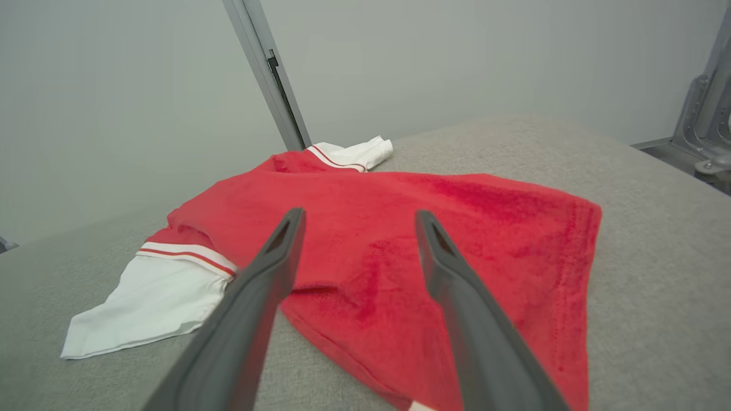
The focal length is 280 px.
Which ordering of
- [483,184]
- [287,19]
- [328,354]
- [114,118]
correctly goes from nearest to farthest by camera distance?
[328,354] → [483,184] → [287,19] → [114,118]

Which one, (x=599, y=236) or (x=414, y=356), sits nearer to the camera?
(x=414, y=356)

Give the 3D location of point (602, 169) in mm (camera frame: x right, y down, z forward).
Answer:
(232, -32, 263)

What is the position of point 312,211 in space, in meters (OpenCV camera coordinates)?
(-0.041, 0.007, 0.224)

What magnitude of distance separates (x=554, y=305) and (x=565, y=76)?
2.287 ft

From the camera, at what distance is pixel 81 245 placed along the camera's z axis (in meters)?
0.400

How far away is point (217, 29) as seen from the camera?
56.6 centimetres

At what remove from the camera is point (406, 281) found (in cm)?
16.3

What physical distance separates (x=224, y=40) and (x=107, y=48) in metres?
0.257

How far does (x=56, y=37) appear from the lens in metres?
0.550

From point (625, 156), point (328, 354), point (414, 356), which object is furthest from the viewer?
point (625, 156)

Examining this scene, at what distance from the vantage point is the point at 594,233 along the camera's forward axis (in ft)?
0.542

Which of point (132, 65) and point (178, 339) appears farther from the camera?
point (132, 65)

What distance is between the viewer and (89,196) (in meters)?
0.751

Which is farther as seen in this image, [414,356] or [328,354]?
[328,354]

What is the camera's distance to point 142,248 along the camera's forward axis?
308 mm

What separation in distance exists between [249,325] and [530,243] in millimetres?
167

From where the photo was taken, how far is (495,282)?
0.161m

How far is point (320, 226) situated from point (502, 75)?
633mm

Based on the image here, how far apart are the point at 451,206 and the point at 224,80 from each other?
62.4 centimetres

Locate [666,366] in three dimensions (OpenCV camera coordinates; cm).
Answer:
(15.5, 8.4, 13.2)

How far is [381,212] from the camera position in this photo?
20.8cm

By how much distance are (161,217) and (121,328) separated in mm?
215
